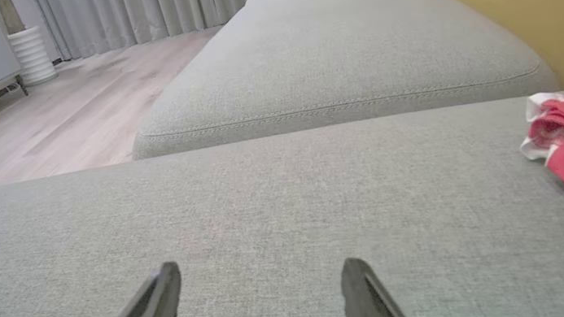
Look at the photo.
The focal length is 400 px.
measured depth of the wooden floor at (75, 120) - 196 centimeters
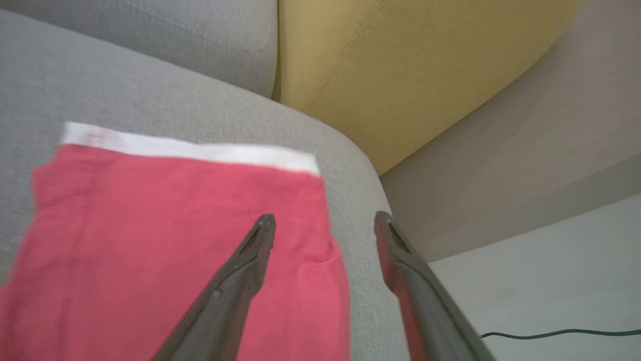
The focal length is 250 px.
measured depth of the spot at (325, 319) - 15 centimeters
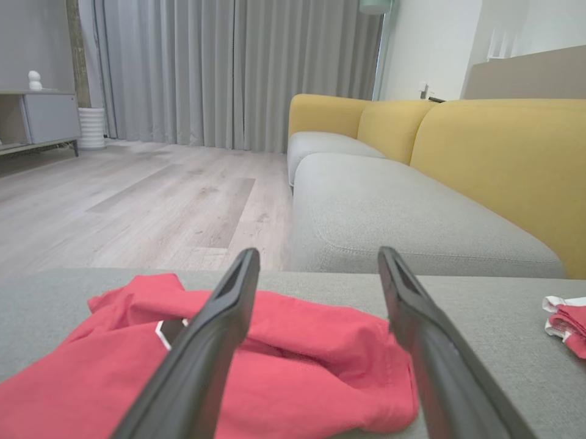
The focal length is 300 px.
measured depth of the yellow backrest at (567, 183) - 65 centimeters
